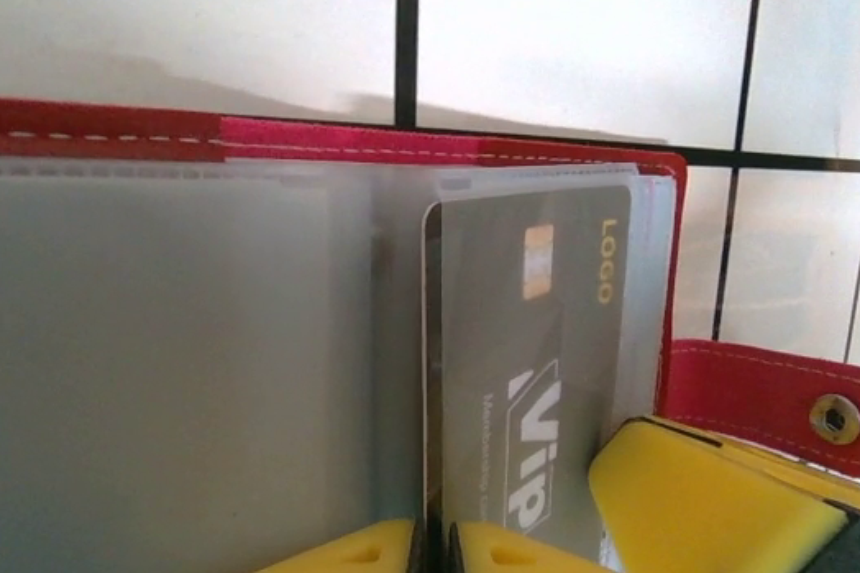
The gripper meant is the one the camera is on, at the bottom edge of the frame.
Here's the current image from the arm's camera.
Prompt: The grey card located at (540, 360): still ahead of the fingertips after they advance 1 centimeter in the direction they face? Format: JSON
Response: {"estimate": true}

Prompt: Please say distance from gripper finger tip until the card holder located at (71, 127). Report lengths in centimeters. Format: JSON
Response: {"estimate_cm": 7.1}

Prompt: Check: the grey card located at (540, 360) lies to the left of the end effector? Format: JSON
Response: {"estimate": false}

